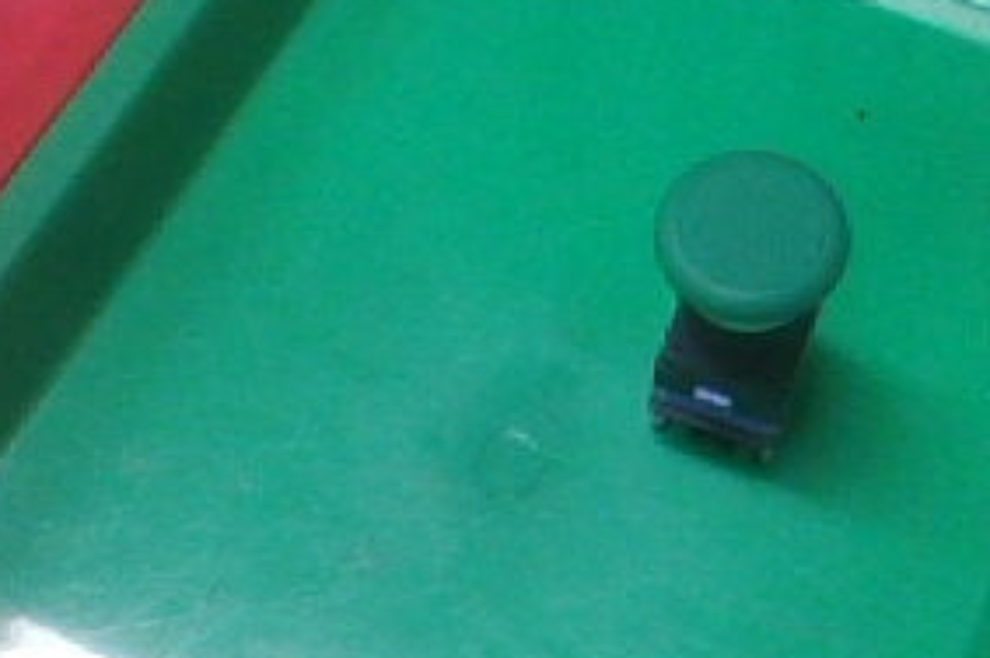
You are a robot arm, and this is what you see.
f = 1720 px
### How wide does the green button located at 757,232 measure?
0.037 meters

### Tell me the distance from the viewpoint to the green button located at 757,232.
0.334 meters

